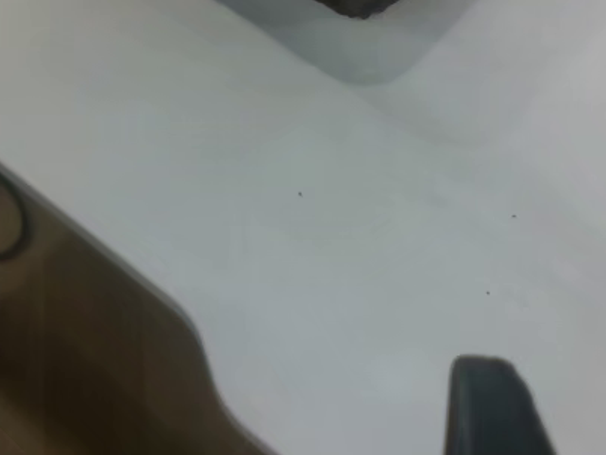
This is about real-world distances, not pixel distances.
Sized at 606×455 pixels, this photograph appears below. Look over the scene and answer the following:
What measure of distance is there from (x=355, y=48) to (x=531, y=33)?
101 mm

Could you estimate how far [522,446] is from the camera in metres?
0.10

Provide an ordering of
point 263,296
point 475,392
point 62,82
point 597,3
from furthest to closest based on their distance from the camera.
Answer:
point 597,3
point 62,82
point 263,296
point 475,392

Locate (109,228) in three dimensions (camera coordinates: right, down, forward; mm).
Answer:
(-95, 0, 446)

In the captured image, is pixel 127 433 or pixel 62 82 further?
pixel 127 433

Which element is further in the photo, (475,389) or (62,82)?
(62,82)

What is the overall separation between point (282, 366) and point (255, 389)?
0.02m

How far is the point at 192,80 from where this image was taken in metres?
0.48

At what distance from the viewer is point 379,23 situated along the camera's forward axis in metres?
0.51

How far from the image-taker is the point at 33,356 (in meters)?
1.24

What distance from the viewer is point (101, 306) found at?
1.28m

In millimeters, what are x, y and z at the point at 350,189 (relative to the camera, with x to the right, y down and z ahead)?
(24, -20, 468)

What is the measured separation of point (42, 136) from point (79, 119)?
20 millimetres

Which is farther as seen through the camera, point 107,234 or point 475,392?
point 107,234

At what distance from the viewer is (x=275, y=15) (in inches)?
19.97

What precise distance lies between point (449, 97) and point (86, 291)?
893mm

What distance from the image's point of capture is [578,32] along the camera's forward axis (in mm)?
523

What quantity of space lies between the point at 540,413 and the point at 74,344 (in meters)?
0.93

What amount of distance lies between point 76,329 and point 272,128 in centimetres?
86.3

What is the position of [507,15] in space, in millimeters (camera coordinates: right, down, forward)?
(115, -120, 523)

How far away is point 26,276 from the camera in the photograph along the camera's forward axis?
129.0cm

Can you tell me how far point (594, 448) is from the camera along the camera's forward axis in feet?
1.40

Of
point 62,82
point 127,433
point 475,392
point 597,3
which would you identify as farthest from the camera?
point 127,433
